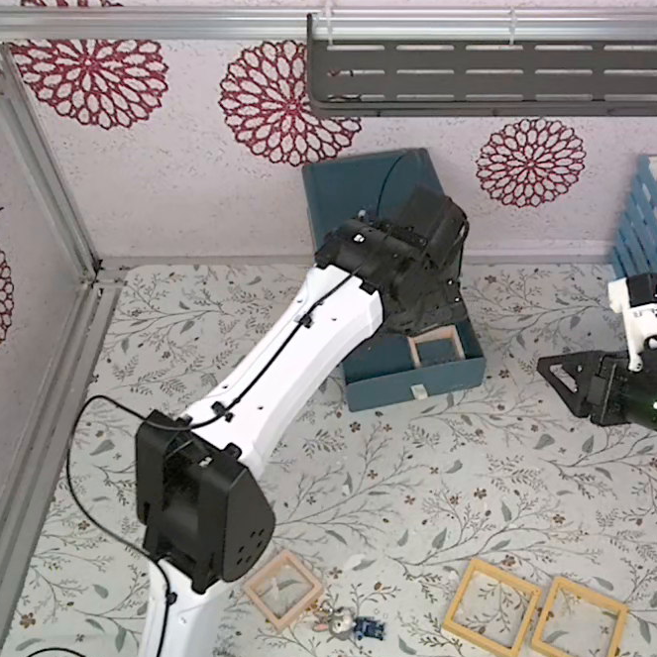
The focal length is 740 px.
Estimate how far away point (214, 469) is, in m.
0.514
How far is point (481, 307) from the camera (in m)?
1.184
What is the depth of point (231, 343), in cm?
113.7
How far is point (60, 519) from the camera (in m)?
0.950
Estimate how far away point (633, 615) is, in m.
0.868
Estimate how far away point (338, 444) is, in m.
1.018
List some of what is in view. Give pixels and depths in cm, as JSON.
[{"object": "large yellow wooden brooch box", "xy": [494, 609], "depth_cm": 87.5}, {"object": "tilted small wooden brooch box", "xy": [282, 588], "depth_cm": 89.2}, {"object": "right large yellow brooch box", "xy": [576, 623], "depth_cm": 86.3}]
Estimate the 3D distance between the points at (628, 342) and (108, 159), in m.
0.837
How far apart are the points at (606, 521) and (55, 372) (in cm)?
85.5
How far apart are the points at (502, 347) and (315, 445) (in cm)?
32.4
